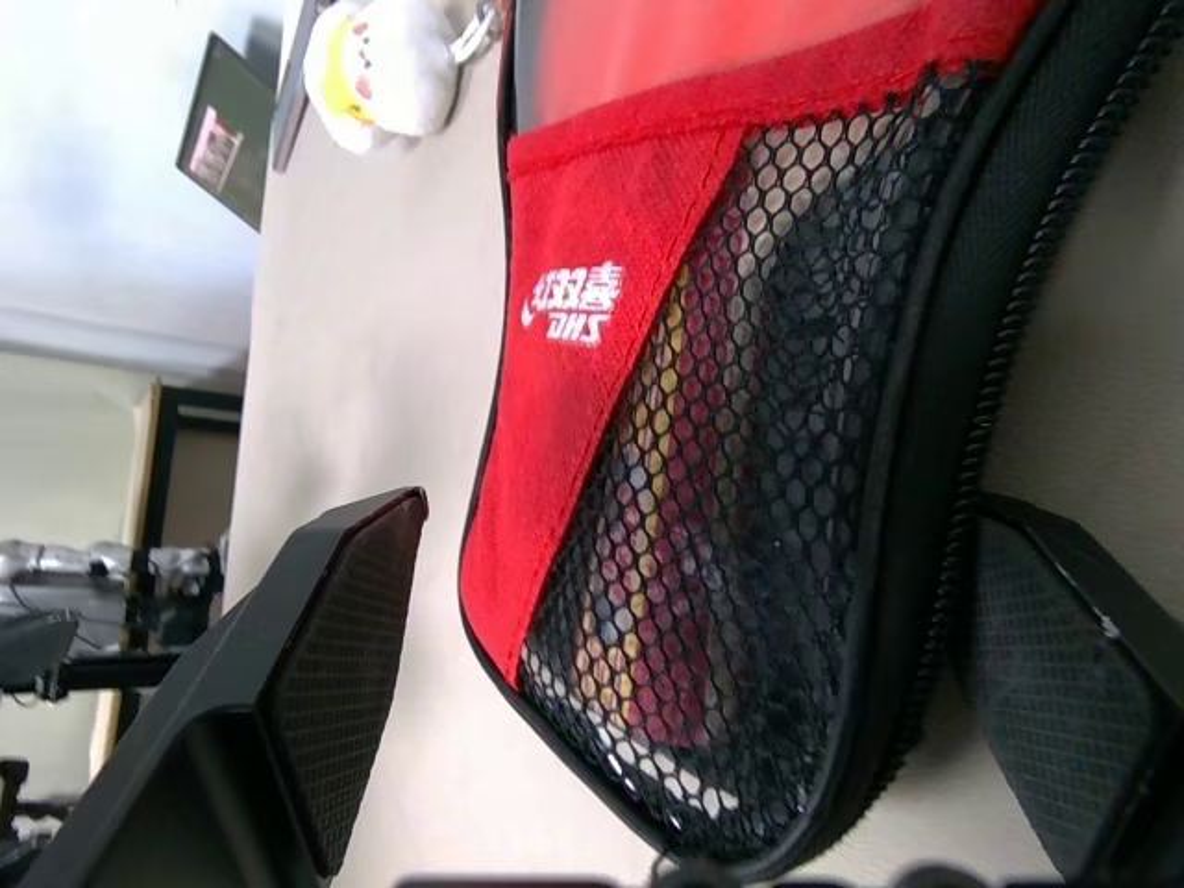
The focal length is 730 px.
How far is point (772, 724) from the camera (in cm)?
8.9
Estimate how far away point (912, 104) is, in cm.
8.3
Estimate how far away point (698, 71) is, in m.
0.13
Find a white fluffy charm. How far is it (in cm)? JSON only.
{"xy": [380, 63], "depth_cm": 27.7}
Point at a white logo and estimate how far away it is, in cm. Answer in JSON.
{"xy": [574, 296], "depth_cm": 14.4}
